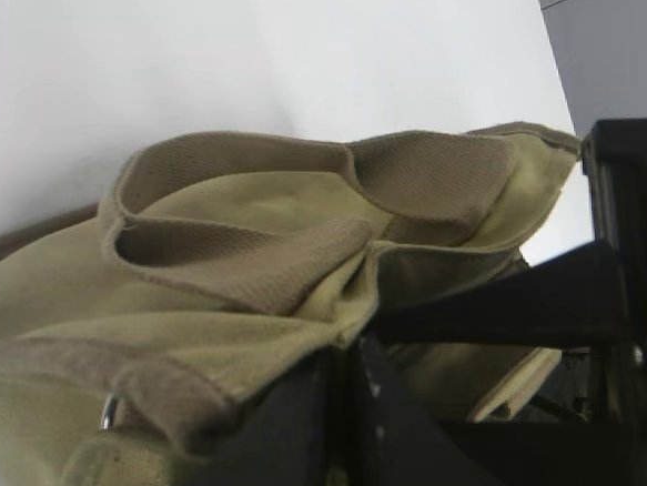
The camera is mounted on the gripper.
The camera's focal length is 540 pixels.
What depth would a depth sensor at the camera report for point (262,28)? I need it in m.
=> ~0.291 m.
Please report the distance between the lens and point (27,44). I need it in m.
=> ~0.225 m.
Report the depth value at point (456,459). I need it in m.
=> ~0.073 m.
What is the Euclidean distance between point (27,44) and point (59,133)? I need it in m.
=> ~0.037 m.
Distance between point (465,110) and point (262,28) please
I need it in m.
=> ~0.175 m.
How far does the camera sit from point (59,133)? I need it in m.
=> ~0.233 m.
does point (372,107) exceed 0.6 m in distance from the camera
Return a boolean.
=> False
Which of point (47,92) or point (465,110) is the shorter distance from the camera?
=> Point (47,92).
